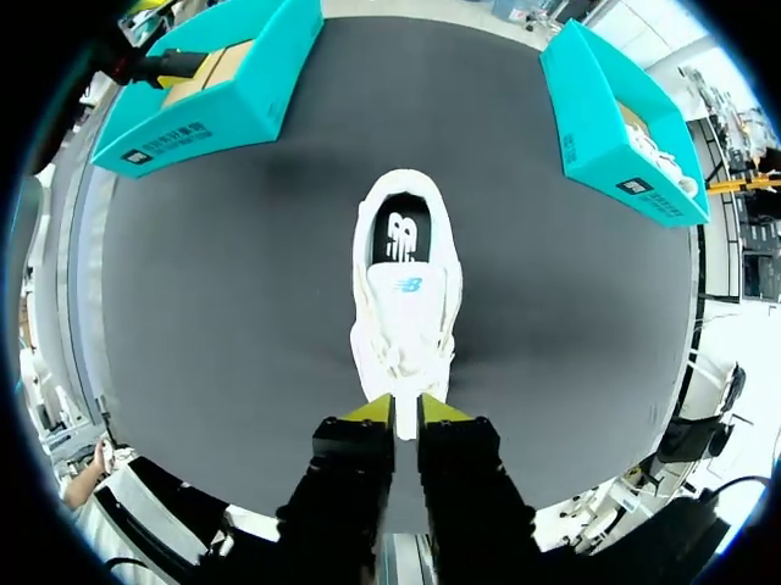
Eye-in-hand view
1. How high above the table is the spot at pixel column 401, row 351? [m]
Around 0.095 m
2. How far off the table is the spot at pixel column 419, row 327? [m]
Around 0.097 m
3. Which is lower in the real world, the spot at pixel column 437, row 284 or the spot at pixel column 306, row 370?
The spot at pixel column 306, row 370
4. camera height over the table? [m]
Around 0.302 m
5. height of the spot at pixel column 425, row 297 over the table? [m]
Around 0.098 m
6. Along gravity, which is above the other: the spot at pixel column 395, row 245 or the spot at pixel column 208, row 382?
The spot at pixel column 395, row 245
